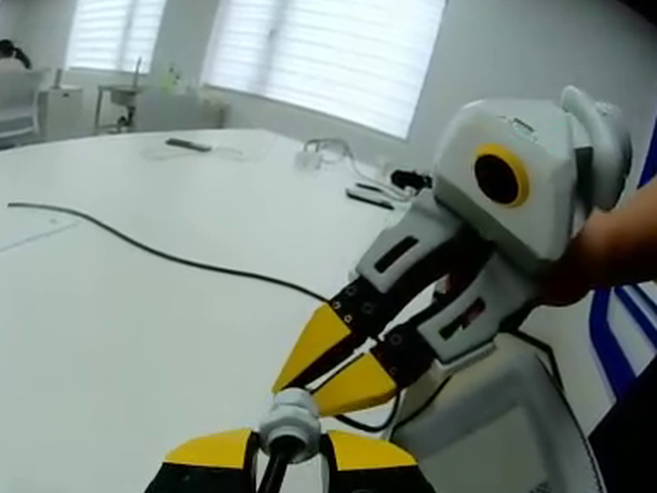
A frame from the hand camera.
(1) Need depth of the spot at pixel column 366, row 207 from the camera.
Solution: 113.9 centimeters
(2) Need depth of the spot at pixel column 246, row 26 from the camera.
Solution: 259.3 centimeters
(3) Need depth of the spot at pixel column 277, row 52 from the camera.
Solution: 257.7 centimeters
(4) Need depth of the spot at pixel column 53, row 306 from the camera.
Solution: 33.7 centimeters
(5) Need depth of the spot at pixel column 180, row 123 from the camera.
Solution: 170.1 centimeters
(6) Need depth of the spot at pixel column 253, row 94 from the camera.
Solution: 272.7 centimeters
